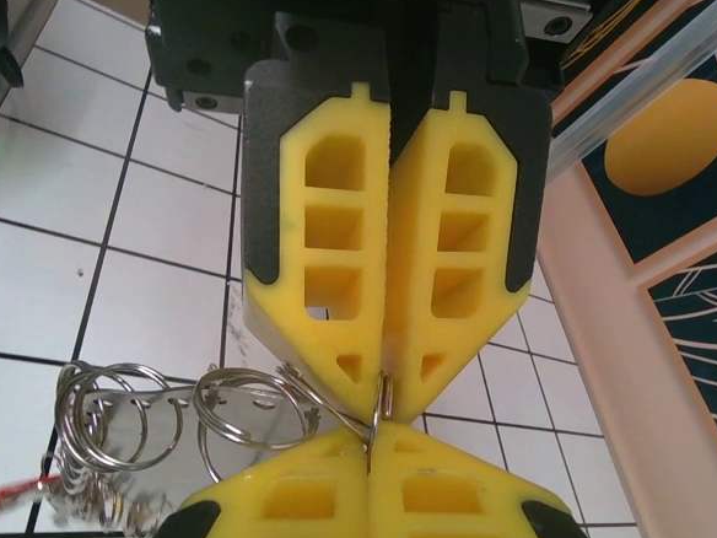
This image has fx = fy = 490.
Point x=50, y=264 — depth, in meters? 0.342 meters
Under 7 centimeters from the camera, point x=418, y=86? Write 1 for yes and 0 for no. 0
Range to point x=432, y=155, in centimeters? 9.0 centimeters
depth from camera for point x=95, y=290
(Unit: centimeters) 35.0 centimeters
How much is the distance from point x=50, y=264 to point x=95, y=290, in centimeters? 3.4 centimeters
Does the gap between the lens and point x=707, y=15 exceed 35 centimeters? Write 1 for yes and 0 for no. 1
